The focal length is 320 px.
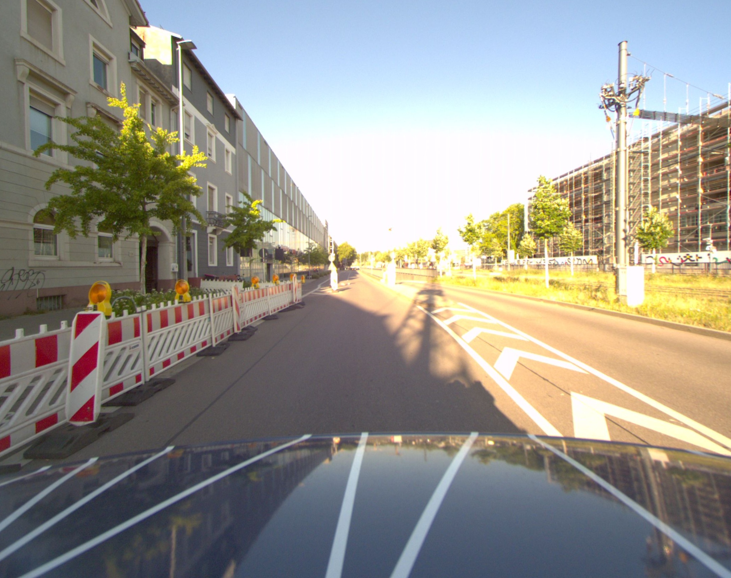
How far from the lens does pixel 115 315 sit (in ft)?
29.4

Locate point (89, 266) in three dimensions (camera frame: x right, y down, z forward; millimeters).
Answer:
(-10769, -914, 12589)

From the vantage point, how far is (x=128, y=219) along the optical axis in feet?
30.4

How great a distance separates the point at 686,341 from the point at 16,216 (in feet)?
58.3

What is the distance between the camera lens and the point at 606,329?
7.87m

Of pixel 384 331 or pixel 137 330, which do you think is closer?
pixel 137 330

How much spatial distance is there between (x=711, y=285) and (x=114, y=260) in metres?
34.8

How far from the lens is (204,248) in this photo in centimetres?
2245

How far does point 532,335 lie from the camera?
749 centimetres

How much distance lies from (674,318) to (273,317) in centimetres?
1114

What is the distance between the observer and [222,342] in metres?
6.76

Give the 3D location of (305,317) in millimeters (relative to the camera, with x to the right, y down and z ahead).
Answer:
(-2103, 965, 11399)

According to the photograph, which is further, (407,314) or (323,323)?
(407,314)

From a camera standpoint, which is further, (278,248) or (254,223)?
(278,248)

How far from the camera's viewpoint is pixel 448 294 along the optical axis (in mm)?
18464

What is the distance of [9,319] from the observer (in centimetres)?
960

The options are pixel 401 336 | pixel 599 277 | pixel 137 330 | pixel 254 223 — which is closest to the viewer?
pixel 137 330

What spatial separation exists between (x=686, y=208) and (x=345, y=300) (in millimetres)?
53858

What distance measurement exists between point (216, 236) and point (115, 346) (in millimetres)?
22617

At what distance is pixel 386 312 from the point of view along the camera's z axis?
1210 centimetres

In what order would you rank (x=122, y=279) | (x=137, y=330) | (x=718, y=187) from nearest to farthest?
(x=137, y=330), (x=122, y=279), (x=718, y=187)

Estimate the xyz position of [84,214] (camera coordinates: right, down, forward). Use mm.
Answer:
(-7580, -2018, 8651)

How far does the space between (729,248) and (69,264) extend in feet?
202
